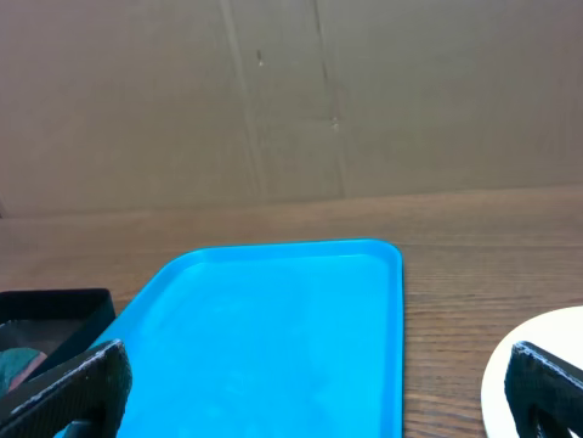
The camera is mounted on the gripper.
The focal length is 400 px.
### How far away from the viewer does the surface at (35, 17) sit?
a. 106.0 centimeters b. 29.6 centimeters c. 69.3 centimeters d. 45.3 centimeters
c

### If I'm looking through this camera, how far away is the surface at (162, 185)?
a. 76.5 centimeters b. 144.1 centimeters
a

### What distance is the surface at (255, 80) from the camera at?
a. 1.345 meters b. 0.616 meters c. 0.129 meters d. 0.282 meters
b

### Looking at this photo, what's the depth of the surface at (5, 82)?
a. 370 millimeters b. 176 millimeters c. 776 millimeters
c

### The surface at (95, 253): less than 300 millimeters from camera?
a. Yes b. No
b

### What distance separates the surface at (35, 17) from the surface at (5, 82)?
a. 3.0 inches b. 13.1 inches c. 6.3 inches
c

